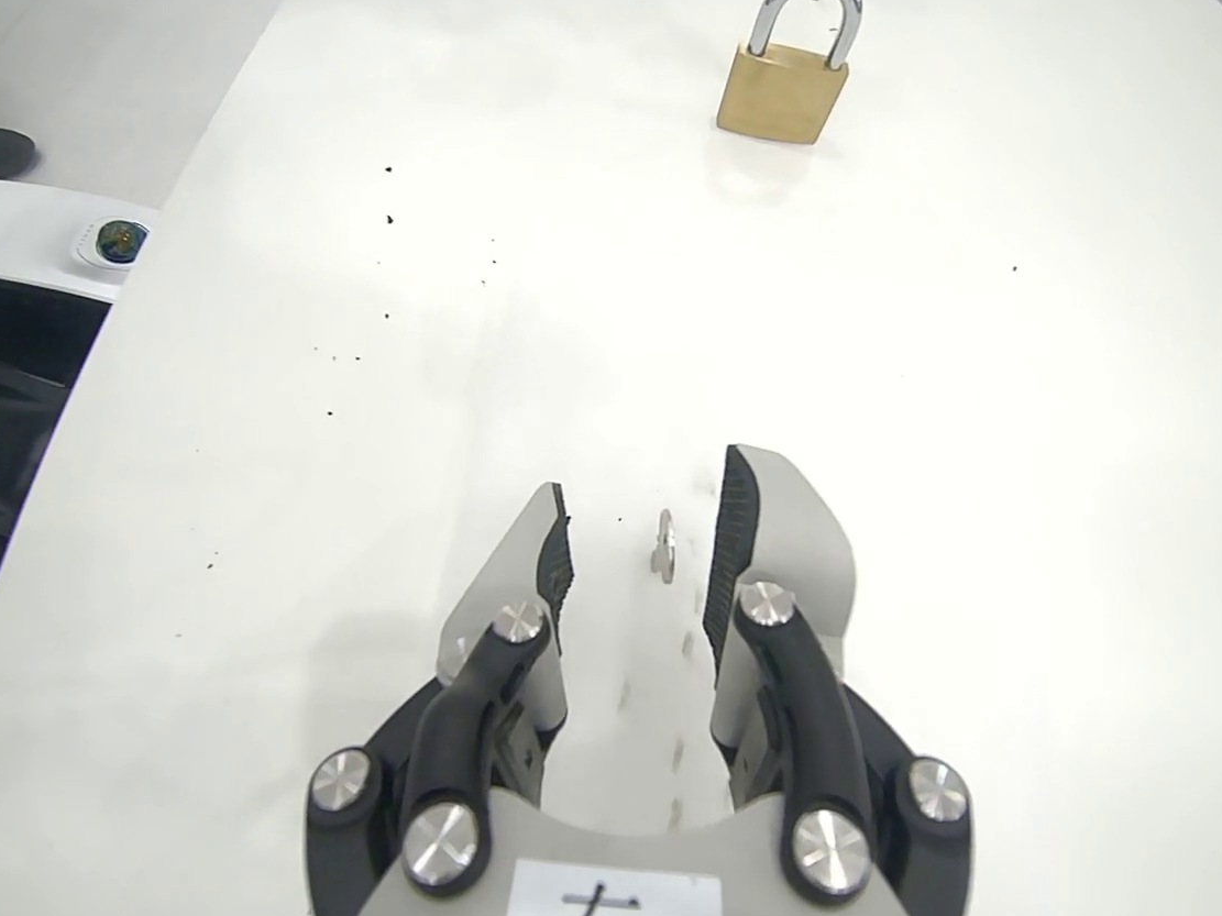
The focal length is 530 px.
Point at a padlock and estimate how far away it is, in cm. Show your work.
Pixel: (779, 92)
Endpoints: (749, 38), (847, 68)
Span in the image = √((847 − 749)² + (68 − 38)²) = 102 px
True span ≈ 3.9 cm
Distance = focal length × true span / span in the image = 530 × 3.9 / 102 = 20.3 cm
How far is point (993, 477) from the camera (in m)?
0.187
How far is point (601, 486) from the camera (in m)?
0.170
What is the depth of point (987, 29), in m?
0.265
